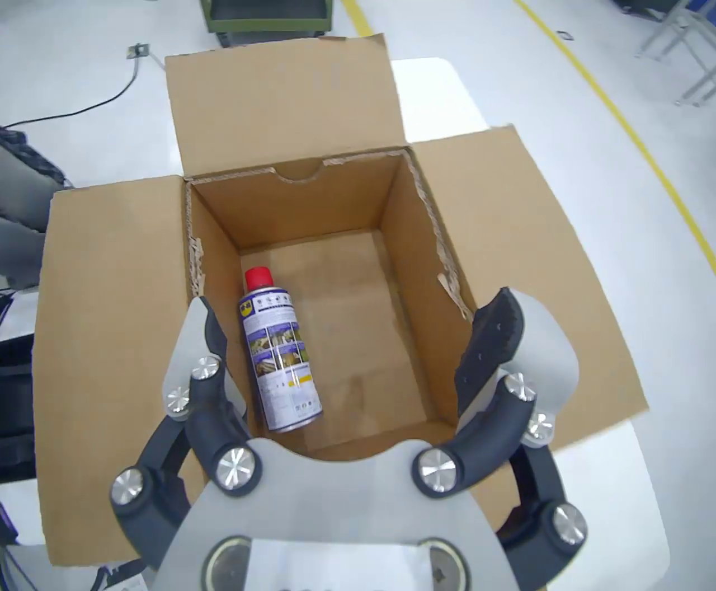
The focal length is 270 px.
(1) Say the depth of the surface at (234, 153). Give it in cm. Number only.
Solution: 25.6
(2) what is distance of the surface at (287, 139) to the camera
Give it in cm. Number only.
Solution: 26.3
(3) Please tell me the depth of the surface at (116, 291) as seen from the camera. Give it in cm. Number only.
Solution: 20.6
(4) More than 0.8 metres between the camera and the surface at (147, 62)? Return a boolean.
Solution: True
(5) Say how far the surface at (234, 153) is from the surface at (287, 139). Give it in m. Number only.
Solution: 0.054
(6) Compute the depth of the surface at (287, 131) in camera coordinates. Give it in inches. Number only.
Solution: 10.3
